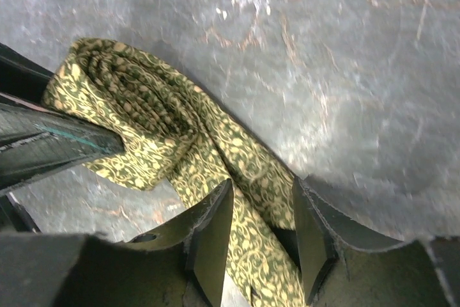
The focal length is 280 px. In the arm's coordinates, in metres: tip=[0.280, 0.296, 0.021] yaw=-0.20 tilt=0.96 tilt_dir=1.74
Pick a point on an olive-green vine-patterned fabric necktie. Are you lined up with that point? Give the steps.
Olive-green vine-patterned fabric necktie: pixel (115, 86)
Going straight down, the gripper lands at: (270, 183)
Gap right in the image ≈ -0.078 m
Gap up in the image ≈ 0.056 m
Image right, in the arm's axes = (cos(yaw), sin(yaw)) = (cos(-0.20), sin(-0.20)) = (0.980, -0.199)
Image up, in the arm's axes = (-sin(yaw), cos(yaw)) = (0.199, 0.980)
Move = gap right · image right + gap up · image up = -0.078 · (0.980, -0.199) + 0.056 · (0.199, 0.980) = (-0.065, 0.070) m
Goal = tip + move = (0.280, 0.296) + (-0.065, 0.070) = (0.215, 0.366) m
Length of the move = √((-0.065)² + 0.070²) = 0.096 m
Lined up (within 0.02 m)? 0.096 ≥ 0.02, so no
